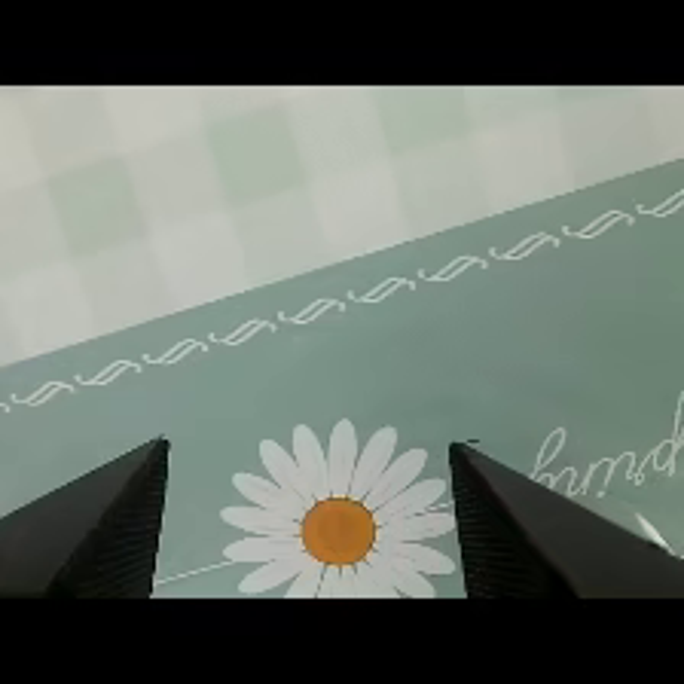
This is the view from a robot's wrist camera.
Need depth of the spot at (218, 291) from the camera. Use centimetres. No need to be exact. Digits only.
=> 35
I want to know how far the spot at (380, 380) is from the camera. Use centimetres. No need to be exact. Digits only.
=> 36
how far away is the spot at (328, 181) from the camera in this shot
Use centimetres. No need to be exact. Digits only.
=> 34
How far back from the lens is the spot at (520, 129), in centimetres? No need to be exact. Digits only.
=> 33
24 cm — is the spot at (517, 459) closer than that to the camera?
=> Nope
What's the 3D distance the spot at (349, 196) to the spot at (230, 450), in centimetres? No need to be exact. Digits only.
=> 14
